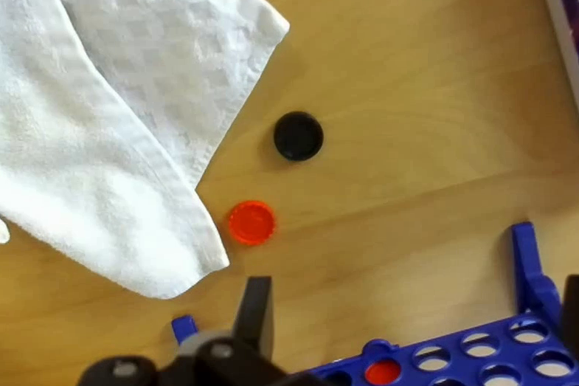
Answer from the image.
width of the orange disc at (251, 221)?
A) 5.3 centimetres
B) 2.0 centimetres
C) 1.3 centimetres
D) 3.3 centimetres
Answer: D
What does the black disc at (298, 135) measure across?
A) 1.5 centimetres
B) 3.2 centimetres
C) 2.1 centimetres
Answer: B
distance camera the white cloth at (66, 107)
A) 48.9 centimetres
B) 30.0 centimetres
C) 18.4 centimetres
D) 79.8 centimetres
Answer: B
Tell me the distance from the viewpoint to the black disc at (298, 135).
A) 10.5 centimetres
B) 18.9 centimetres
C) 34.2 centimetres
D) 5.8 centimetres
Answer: C
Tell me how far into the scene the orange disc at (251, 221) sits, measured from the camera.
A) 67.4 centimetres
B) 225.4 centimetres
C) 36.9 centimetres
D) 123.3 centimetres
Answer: C
